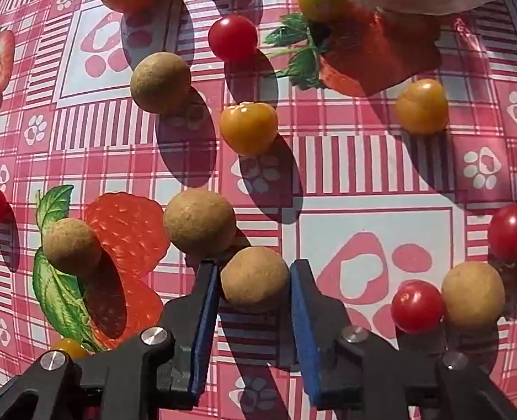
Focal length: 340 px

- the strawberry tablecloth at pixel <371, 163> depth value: 0.129 m
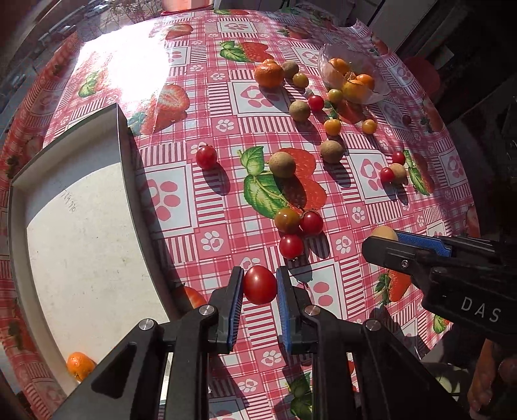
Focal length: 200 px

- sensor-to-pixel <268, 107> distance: 0.214 m
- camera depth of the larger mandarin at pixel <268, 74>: 0.195 m
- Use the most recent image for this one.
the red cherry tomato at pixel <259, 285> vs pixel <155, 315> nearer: the red cherry tomato at pixel <259, 285>
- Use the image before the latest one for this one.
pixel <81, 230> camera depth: 0.131 m
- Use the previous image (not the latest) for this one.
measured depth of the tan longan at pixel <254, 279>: 0.112 m
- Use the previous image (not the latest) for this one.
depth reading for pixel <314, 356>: 0.076 m
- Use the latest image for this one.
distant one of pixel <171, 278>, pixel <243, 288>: pixel <171, 278>
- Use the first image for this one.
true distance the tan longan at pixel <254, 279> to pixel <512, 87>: 0.146 m
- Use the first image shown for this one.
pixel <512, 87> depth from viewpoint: 0.120 m
